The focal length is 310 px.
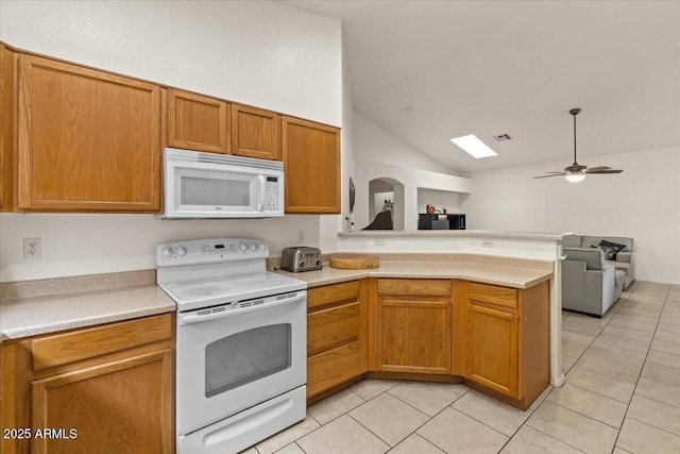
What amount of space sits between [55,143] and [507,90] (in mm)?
5030

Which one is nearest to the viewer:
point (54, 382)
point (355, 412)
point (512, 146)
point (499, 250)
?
point (54, 382)

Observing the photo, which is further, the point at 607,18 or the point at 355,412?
the point at 607,18

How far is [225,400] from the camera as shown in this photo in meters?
1.64

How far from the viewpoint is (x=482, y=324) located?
2.16 metres

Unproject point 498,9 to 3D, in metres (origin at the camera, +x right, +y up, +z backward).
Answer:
(1.49, 2.04, -2.88)

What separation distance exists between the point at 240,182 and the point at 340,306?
1.09 metres

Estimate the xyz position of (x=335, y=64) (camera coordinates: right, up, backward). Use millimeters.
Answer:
(-46, 1564, -2963)

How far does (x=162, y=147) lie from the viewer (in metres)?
1.77

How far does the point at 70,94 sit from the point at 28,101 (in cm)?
17

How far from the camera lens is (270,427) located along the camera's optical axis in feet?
5.90

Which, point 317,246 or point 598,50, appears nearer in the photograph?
point 317,246

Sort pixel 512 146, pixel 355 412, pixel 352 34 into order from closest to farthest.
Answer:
1. pixel 355 412
2. pixel 352 34
3. pixel 512 146

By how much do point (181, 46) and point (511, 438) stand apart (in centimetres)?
325

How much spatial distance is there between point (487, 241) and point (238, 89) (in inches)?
94.6

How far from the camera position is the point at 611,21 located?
9.77ft

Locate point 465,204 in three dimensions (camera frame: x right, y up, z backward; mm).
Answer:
(3568, 632, -8727)

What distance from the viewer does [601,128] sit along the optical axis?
530 centimetres

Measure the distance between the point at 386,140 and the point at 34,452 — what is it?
20.5 ft

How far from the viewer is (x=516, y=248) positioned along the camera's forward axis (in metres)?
2.52

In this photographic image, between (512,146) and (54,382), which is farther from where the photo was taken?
(512,146)

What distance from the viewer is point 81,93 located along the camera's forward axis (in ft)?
5.07

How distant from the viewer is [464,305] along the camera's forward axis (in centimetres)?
225
